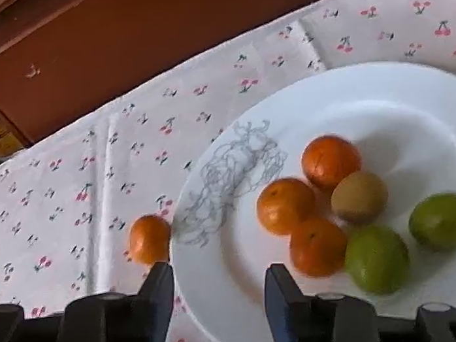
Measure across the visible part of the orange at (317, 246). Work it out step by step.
Actual size ~ 2.8 cm
Edge pixels: (312, 276), (322, 218)
Apparent size = sqrt((322 - 312)**2 + (276 - 218)**2) = 59 px
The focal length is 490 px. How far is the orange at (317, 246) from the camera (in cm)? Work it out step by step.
Depth = focal length * actual size / apparent size = 490 * 2.8 / 59 = 23.3 cm
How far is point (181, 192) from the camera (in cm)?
30.6
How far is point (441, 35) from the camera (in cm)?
31.0
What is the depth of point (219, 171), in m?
0.308
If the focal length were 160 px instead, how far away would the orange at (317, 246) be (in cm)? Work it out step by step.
Depth = focal length * actual size / apparent size = 160 * 2.8 / 59 = 7.6 cm
